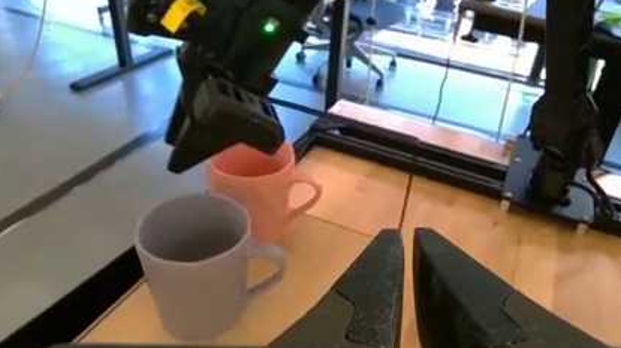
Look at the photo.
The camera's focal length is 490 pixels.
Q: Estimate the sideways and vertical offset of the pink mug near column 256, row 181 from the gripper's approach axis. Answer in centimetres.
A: left by 10.8 cm, down by 11.9 cm
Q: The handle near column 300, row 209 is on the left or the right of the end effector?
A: left
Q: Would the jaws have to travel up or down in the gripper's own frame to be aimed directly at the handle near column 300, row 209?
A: down
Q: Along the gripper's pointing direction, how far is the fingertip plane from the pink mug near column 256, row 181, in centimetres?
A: 32.9 cm
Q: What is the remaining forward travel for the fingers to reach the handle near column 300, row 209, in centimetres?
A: 39.3 cm
